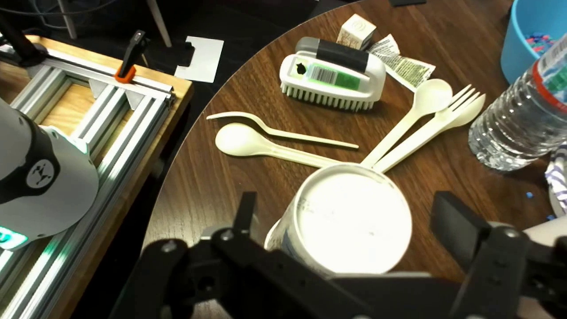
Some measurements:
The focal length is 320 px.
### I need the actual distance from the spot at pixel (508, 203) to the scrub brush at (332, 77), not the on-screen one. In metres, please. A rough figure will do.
0.20 m

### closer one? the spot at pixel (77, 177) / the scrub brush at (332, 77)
the scrub brush at (332, 77)

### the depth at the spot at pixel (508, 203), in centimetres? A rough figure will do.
31 cm

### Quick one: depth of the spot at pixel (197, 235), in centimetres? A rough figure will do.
27 cm

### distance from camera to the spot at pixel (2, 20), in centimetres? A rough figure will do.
55 cm

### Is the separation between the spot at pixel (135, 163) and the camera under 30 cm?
no

